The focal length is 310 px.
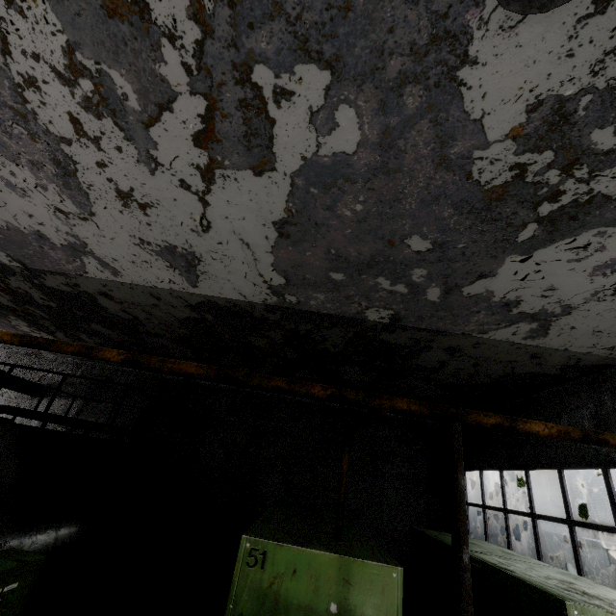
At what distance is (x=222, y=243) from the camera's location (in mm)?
5109

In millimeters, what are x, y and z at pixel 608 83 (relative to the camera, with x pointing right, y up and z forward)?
(2401, 1794, 2459)

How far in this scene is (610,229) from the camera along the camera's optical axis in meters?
3.64

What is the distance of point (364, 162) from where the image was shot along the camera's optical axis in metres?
3.41

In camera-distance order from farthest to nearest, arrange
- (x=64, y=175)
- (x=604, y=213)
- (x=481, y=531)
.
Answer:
(x=481, y=531) → (x=64, y=175) → (x=604, y=213)

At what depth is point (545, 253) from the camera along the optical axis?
4145 mm

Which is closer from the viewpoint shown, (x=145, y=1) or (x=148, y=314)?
(x=145, y=1)

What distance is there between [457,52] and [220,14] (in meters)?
1.92

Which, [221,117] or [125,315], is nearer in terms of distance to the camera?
[221,117]

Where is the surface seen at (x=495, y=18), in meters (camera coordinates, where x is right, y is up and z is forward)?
(1.36, 2.11, 2.24)

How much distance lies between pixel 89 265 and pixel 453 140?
707 cm

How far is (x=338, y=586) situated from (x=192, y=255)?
530 centimetres

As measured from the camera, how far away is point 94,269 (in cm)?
666

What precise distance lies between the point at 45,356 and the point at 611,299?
824 inches

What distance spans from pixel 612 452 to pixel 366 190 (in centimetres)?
764

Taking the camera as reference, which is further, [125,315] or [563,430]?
[125,315]

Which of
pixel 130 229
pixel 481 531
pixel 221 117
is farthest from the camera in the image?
pixel 481 531

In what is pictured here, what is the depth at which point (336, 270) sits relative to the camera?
5.27 m

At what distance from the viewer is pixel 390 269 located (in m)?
4.98

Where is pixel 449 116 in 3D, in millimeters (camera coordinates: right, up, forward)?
(1313, 1779, 2867)

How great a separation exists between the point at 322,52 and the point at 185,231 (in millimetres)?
3340

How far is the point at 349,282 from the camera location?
5504 millimetres

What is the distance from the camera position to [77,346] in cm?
301
